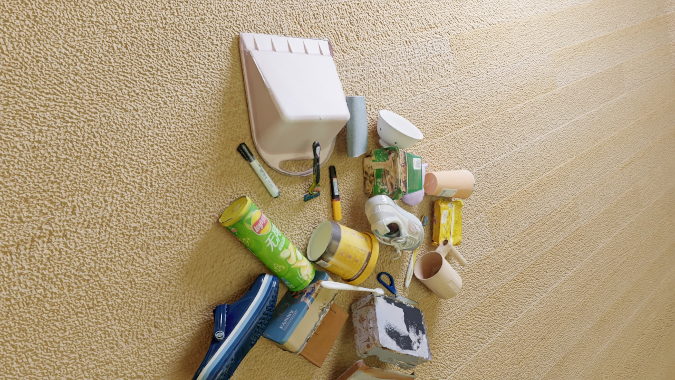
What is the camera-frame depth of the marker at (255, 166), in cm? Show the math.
Edge pixels: (239, 144), (278, 196)
Real span across the line of sight ≈ 12.9 cm
Span in pixels = √((278 − 239)² + (196 − 144)²) = 65 px
Focal length ≈ 480 px
Distance from the camera = focal length × real span ÷ span in pixels = 480 × 12.9 ÷ 65 = 95.3 cm
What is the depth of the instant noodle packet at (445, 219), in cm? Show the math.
Edge pixels: (440, 199), (438, 244)
Real span across the line of sight ≈ 12.1 cm
Span in pixels = √((440 − 438)² + (244 − 199)²) = 45 px
Distance from the camera = focal length × real span ÷ span in pixels = 480 × 12.1 ÷ 45 = 129.1 cm
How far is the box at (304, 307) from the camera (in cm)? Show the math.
Edge pixels: (326, 273), (277, 346)
Real span across the line of sight ≈ 17.7 cm
Span in pixels = √((326 − 277)² + (346 − 273)²) = 88 px
Distance from the camera = focal length × real span ÷ span in pixels = 480 × 17.7 ÷ 88 = 96.5 cm
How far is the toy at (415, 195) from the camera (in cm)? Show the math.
Edge pixels: (428, 164), (404, 203)
Real span across the line of sight ≈ 11.3 cm
Span in pixels = √((428 − 404)² + (203 − 164)²) = 46 px
Distance from the camera = focal length × real span ÷ span in pixels = 480 × 11.3 ÷ 46 = 117.9 cm
